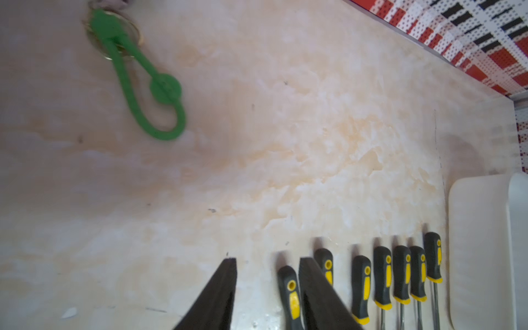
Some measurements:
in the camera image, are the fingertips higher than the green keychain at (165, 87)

no

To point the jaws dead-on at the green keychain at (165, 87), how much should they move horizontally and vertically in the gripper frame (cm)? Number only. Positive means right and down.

(-7.7, -7.2)

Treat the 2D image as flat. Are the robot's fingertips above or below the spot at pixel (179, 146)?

below

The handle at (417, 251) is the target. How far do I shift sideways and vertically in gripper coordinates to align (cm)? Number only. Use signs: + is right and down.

(19.3, 11.5)

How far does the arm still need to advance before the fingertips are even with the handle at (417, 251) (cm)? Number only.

10.2

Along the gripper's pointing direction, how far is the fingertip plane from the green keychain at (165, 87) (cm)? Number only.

8.7

